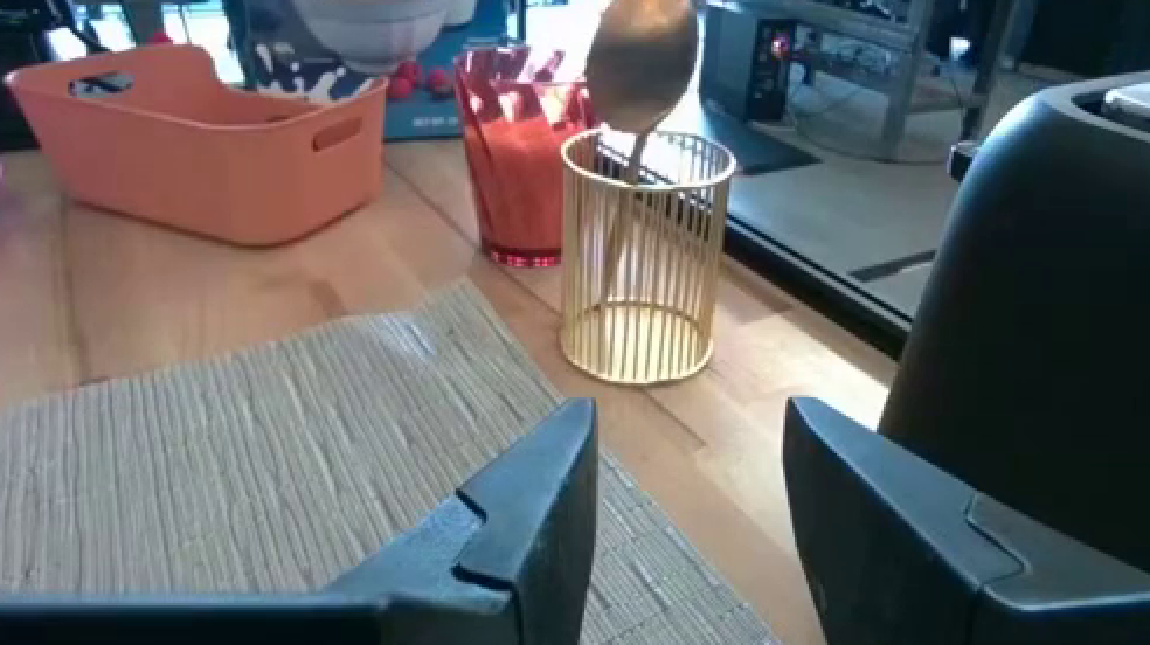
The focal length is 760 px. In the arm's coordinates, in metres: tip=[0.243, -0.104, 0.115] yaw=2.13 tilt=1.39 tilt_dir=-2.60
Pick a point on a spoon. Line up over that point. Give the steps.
Spoon: pixel (646, 52)
Where the gripper would land: below the image
Error right in the image ≈ -0.008 m
Error up in the image ≈ 0.217 m
Image right, in the arm's axes = (cos(yaw), sin(yaw)) = (cos(2.13), sin(2.13)) = (-0.531, 0.848)
Image up, in the arm's axes = (-sin(yaw), cos(yaw)) = (-0.848, -0.531)
Move = error right × image right + error up × image up = -0.008 × (-0.531, 0.848) + 0.217 × (-0.848, -0.531) = (-0.180, -0.122) m
Target = tip + move = (0.243, -0.104) + (-0.180, -0.122) = (0.063, -0.226) m
Length of the move = √((-0.180)² + (-0.122)²) = 0.217 m
Already lined up (within 0.02 m)? 0.217 ≥ 0.02, so no
